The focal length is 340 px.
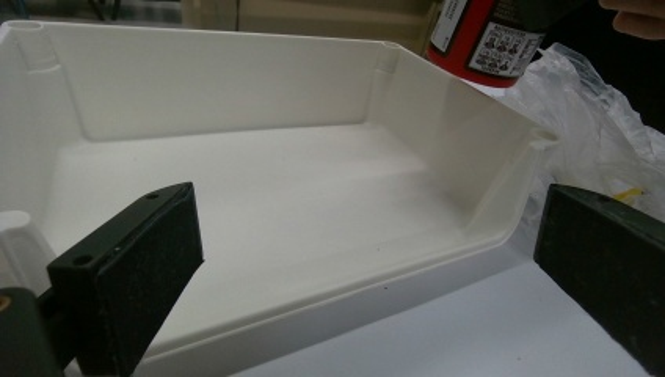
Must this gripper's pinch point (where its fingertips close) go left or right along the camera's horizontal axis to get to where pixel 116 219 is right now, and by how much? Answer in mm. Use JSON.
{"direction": "left", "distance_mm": 55}

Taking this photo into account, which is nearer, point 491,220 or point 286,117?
point 491,220

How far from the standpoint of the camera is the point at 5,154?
0.526ft

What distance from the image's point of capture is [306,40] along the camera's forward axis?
0.949 feet

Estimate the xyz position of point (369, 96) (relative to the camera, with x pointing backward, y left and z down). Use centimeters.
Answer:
(-34.7, -3.7, -9.4)

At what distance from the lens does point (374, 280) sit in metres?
0.168

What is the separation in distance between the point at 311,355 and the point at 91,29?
24.4 centimetres

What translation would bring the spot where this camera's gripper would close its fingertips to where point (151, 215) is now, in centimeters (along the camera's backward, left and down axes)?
(4.0, 4.9, -0.2)

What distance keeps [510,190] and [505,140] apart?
45mm

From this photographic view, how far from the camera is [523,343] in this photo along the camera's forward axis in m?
0.183

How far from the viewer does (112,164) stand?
0.239 m

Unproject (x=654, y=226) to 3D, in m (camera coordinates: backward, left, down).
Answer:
(-0.068, -0.065, 0.008)

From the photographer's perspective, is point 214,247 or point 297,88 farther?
point 297,88

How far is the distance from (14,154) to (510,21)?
271 mm

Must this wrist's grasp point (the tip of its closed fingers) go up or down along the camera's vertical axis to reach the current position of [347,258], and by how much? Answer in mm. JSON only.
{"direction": "down", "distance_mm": 35}

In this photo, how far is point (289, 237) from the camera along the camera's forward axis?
212 millimetres

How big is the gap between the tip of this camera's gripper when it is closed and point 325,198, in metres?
0.136

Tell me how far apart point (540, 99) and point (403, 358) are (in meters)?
0.241

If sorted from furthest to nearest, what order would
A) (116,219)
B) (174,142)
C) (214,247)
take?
(174,142)
(214,247)
(116,219)

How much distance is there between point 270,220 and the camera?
0.222 metres

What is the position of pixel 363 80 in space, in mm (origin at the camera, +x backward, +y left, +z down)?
(-335, -30, -106)

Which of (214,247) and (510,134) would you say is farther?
(510,134)

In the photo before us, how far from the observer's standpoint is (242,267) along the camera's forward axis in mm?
188

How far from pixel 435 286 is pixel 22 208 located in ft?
0.730

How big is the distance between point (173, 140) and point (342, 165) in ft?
0.459

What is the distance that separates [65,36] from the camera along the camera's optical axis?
0.717ft

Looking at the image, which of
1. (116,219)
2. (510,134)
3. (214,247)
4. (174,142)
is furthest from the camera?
(174,142)
